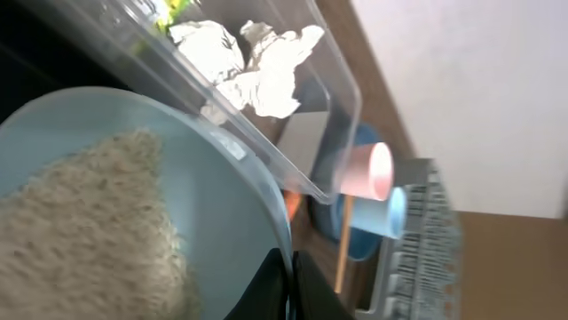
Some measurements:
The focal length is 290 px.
Input: Quick one: depth of the spot at pixel <527, 37> in m? No need to be exact.
Output: Roughly 0.47 m.
Input: The spot at pixel <505, 241> and the spot at pixel <450, 28>: which of them is farther from the lens?
Output: It's the spot at pixel <505, 241>.
Input: I'd like to know the distance between the spot at pixel <454, 122> and the spot at pixel <15, 93>. I need it in m. No need to be exact.
Output: Looks like 0.77 m.
